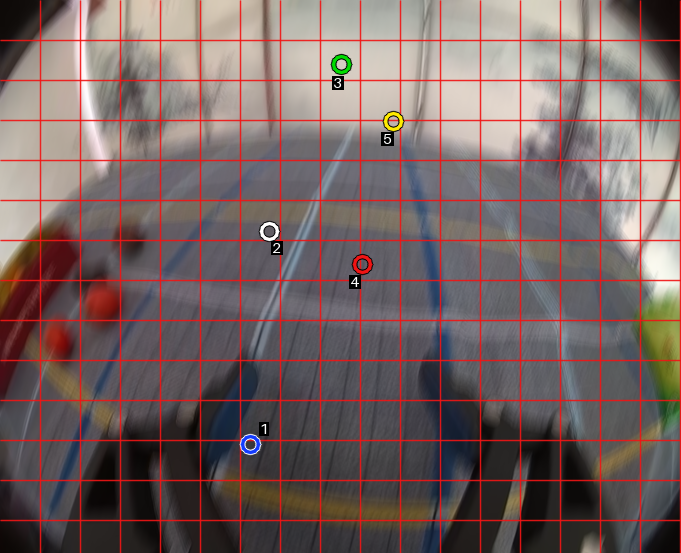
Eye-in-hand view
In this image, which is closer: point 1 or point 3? point 1
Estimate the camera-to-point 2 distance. 22 cm
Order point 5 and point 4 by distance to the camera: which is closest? point 4
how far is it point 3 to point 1 91 cm
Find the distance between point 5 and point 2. 73 cm
